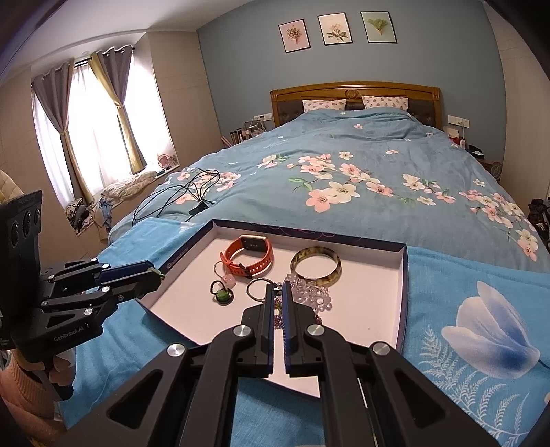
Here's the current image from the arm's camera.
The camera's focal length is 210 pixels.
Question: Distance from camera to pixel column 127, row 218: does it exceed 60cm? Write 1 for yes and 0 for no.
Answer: 1

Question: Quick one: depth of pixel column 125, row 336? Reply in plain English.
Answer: Close to 21cm.

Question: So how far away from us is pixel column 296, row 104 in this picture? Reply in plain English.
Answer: Approximately 191cm.

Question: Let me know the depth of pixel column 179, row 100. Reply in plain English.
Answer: Its depth is about 199cm.

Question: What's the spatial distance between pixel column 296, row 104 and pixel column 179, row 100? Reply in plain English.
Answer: Looks like 143cm.

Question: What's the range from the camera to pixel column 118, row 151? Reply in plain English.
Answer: It's about 183cm away.

